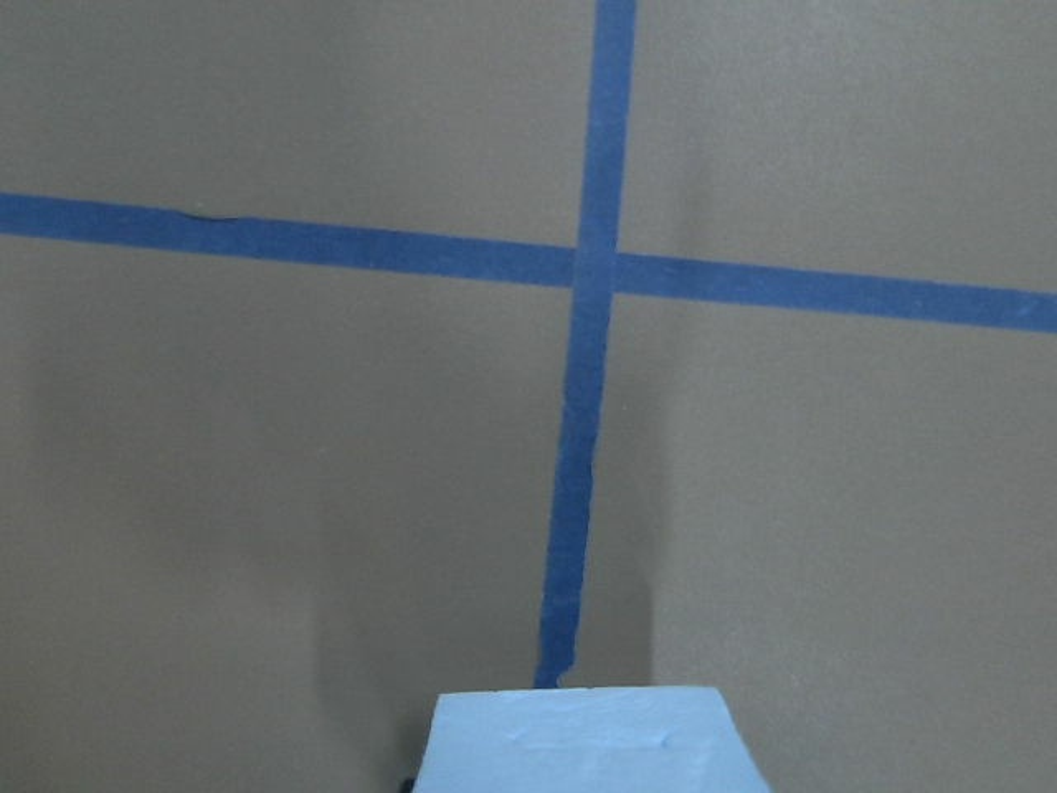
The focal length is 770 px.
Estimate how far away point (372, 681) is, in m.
0.193
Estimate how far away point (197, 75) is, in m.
0.184
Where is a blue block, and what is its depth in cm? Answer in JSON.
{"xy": [666, 739], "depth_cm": 13.8}
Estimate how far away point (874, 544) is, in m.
0.194
